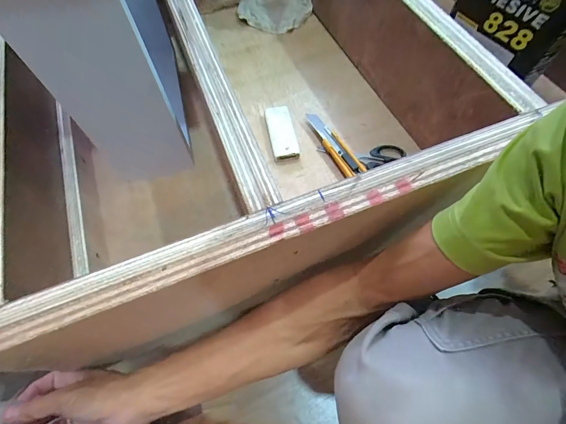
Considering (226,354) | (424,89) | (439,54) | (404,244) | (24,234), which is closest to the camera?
(404,244)

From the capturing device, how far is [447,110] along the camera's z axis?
0.393 m

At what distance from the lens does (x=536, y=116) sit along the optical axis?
31.3 cm

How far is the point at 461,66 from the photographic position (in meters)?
0.358

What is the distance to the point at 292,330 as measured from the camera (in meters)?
0.314

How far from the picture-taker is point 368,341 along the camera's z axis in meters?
0.251

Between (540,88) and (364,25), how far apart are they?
1.116ft

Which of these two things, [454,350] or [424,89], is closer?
[454,350]

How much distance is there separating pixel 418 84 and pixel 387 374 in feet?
1.254

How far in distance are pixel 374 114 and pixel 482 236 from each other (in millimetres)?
326

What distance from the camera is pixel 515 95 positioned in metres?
0.324

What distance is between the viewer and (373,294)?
0.306 m

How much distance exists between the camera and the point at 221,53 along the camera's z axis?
0.582 m

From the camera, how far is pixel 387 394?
0.210 m

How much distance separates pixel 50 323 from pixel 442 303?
0.334 meters

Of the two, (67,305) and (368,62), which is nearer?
(67,305)

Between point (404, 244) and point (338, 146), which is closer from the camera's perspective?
point (404, 244)

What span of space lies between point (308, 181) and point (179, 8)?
0.964 feet

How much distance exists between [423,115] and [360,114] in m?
0.103

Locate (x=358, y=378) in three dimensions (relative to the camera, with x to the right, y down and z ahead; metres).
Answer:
(0.056, 0.124, 0.226)

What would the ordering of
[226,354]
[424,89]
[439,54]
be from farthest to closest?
[424,89] > [439,54] > [226,354]

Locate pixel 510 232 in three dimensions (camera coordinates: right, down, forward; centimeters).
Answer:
(16.6, 1.5, 22.2)

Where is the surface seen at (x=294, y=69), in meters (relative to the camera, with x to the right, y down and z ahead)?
(0.021, -0.265, 0.563)
